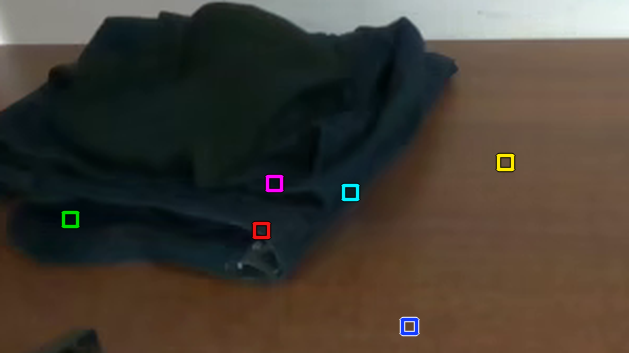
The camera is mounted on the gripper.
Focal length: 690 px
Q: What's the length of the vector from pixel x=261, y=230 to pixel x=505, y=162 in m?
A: about 0.168 meters
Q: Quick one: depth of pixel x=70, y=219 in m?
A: about 0.427 meters
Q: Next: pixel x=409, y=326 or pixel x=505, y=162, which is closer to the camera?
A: pixel x=409, y=326
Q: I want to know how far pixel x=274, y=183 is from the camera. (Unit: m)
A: about 0.386 meters
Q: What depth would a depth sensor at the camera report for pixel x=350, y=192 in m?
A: about 0.397 meters
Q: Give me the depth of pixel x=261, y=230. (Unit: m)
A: about 0.366 meters
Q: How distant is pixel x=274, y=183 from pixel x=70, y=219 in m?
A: about 0.125 meters
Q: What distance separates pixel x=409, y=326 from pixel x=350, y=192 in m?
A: about 0.093 meters
